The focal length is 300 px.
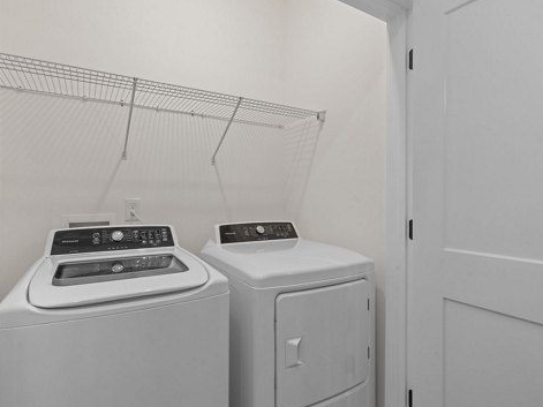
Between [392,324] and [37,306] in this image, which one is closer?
[37,306]

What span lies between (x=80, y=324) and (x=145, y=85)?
1301 mm

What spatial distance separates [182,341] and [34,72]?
5.28 ft

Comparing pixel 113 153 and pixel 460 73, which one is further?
pixel 113 153

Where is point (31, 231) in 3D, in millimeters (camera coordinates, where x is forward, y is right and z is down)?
(1603, -1349, 156)

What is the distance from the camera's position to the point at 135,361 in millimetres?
968

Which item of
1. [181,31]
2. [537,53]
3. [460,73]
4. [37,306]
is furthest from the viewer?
[181,31]

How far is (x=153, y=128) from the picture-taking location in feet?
6.52

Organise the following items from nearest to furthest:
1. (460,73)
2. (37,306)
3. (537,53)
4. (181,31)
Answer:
1. (37,306)
2. (537,53)
3. (460,73)
4. (181,31)

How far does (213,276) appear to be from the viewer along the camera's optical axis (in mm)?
1198

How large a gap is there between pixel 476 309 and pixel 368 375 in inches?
25.3

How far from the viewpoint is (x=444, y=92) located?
1.36 metres

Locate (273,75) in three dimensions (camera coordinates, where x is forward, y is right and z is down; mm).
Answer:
(2533, 9, -1053)

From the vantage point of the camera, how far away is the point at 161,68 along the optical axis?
6.59ft

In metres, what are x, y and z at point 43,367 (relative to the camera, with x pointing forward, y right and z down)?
(0.84, -0.68, 0.48)

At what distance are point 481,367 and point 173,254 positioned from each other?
142 cm

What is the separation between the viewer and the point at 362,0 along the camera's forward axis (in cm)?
145

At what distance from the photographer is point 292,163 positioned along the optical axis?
248 centimetres

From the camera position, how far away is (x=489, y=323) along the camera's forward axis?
1236mm

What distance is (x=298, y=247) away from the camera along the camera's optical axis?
1940mm

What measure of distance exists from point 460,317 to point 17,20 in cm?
265

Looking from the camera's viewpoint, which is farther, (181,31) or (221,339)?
(181,31)

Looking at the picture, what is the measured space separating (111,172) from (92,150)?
0.16 meters
